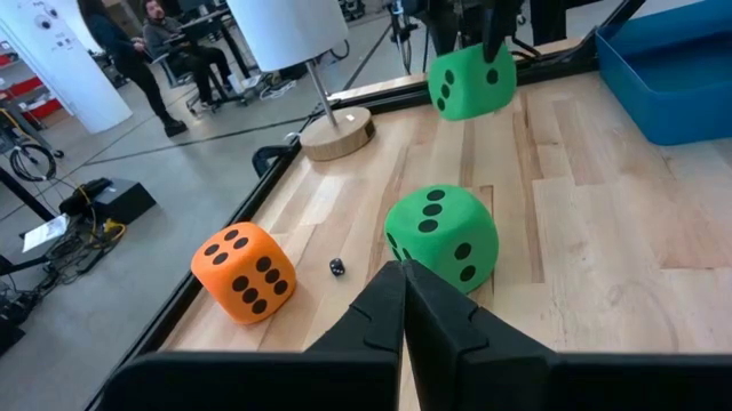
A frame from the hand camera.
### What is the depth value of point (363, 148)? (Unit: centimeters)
64.4

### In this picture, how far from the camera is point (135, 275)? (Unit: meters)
2.309

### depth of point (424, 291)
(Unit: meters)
0.083

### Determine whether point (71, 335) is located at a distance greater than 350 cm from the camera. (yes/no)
no

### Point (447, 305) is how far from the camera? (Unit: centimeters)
7.6

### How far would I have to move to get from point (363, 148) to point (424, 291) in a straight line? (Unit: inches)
22.6

